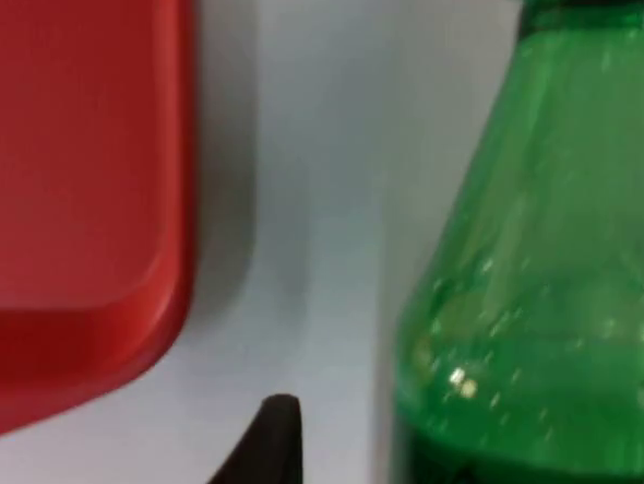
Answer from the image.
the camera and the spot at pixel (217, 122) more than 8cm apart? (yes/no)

yes

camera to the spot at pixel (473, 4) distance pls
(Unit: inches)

5.7

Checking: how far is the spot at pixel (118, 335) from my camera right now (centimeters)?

15.4

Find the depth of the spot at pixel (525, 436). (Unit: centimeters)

10.3

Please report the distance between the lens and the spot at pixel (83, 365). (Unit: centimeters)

15.4

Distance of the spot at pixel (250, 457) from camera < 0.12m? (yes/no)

yes

